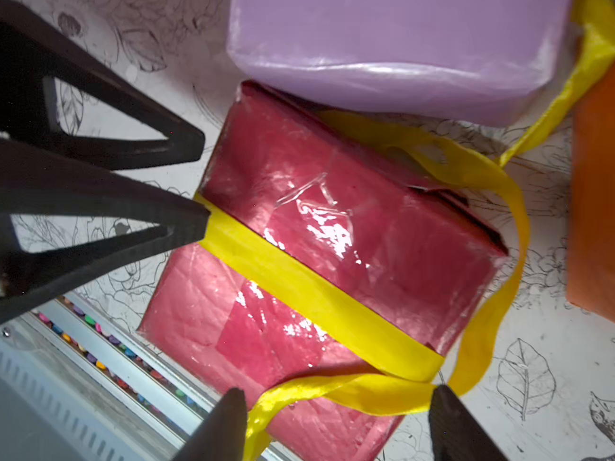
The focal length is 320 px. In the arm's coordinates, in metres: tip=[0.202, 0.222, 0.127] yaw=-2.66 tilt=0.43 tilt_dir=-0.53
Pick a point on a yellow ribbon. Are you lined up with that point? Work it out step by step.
Yellow ribbon: pixel (317, 305)
Where the gripper would land: (363, 338)
Gap right in the image ≈ -0.022 m
Gap up in the image ≈ 0.012 m
Image right, in the arm's axes = (cos(yaw), sin(yaw)) = (cos(-2.66), sin(-2.66)) = (-0.886, -0.463)
Image up, in the arm's axes = (-sin(yaw), cos(yaw)) = (0.463, -0.886)
Move = gap right * image right + gap up * image up = -0.022 * (-0.886, -0.463) + 0.012 * (0.463, -0.886) = (0.025, 0.000) m
New position = tip + move = (0.202, 0.222) + (0.025, 0.000) = (0.227, 0.222) m
Length of the move = sqrt(0.025^2 + 0.000^2) = 0.025 m
Lined up (within 0.02 m)? 0.025 >= 0.02, so no
